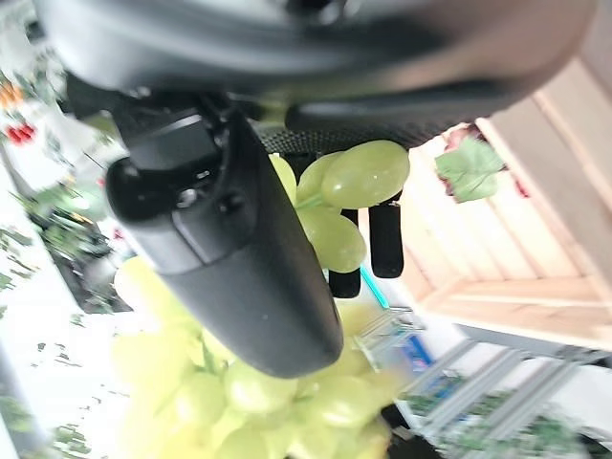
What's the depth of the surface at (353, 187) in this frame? Its depth is about 101 mm.
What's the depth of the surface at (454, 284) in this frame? Its depth is about 583 mm.
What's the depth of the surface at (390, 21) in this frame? Its depth is about 41 mm.
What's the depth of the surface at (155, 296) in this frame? Its depth is about 101 mm.
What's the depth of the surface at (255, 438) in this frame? Its depth is about 113 mm.
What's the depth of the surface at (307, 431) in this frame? Its depth is about 123 mm.
